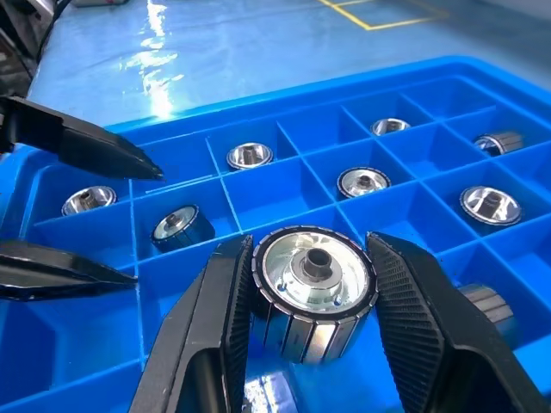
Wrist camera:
**Toward which side of the frame must the metal roller be moved to get to the blue tray at (x=81, y=350)? Say left or right.**
left

**Would the metal roller be narrow enough to fit between fingers spread 0.7 inches apart?**
no

**to bring the blue tray at (x=81, y=350) to the metal roller, closer to camera or farther from camera?**
closer

**which way does the blue tray at (x=81, y=350) move in the image to get to the metal roller, up or down?**
up

